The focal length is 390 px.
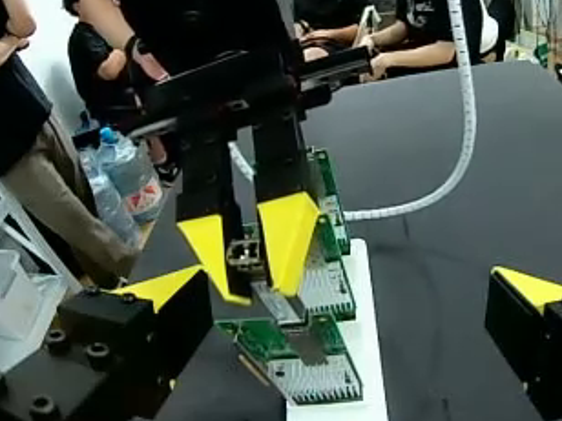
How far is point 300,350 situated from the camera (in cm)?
20.8

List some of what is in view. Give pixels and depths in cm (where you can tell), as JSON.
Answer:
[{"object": "boards", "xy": [309, 352], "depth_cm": 20.9}, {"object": "optical module", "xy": [272, 303]}]

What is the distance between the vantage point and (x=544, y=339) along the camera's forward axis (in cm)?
6.7

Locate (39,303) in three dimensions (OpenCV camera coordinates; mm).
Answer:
(-1012, 434, 1345)

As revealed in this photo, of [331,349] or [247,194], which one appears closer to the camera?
[331,349]

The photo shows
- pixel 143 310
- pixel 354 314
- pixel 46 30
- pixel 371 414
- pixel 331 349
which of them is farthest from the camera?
pixel 46 30

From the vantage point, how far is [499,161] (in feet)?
1.454

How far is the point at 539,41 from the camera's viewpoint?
1.810m

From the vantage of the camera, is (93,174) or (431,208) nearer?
(431,208)

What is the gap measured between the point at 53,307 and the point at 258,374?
58.79 inches

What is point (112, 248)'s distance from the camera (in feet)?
4.444

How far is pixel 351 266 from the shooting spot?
393mm

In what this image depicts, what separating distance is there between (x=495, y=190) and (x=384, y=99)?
31.3cm

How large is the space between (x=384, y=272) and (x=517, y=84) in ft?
1.507

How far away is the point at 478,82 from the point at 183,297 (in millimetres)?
682

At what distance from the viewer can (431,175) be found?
18.29 inches

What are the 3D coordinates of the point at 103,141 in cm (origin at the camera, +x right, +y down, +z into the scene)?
(-89.3, -29.8, 174.6)

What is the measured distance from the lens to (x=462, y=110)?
0.554 meters
